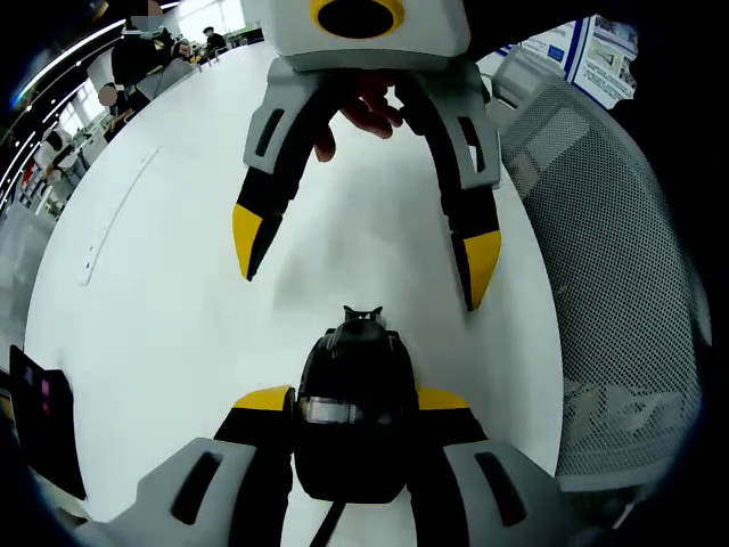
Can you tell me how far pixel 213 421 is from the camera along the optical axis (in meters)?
0.133

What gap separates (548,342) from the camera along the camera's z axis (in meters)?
0.155

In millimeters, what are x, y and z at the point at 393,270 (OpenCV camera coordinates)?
(27, -5, 184)

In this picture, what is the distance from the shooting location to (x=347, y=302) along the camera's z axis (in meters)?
0.175

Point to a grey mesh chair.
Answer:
(615, 285)

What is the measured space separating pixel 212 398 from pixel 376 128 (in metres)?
0.221

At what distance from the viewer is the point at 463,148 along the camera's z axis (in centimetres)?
9.3

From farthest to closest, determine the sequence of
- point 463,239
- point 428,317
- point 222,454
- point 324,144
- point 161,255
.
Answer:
point 161,255 → point 428,317 → point 324,144 → point 463,239 → point 222,454

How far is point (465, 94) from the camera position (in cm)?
7.9

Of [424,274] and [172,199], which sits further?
[172,199]

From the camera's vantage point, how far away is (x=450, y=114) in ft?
0.282

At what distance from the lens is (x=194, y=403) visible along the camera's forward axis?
137 millimetres

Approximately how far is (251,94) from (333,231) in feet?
1.446

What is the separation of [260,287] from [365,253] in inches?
3.46

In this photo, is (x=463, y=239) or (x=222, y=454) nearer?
(x=222, y=454)

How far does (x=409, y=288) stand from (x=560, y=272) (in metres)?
0.173

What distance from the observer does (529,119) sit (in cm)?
19.8

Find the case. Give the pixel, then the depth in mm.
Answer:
(353, 427), 70 mm

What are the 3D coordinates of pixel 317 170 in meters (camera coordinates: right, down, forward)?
(-0.044, -0.113, 0.235)
